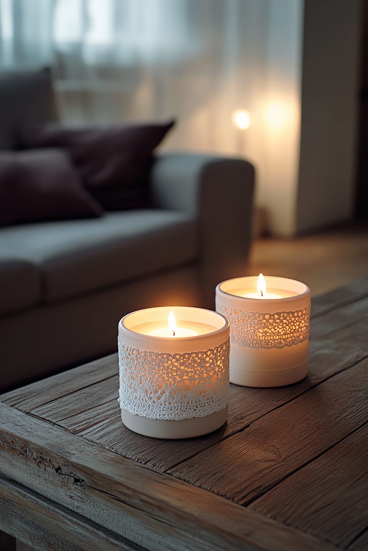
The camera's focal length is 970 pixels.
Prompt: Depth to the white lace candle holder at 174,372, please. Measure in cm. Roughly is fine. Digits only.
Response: 75

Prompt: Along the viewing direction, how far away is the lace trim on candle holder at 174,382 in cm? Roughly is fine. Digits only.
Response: 75

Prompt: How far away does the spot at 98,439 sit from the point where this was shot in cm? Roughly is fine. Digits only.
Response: 77

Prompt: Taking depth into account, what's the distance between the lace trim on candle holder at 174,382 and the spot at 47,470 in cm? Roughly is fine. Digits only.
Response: 12

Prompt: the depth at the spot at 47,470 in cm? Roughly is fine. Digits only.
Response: 76

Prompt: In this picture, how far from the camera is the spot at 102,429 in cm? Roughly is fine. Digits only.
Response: 78

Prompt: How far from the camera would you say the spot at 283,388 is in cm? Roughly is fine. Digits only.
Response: 85

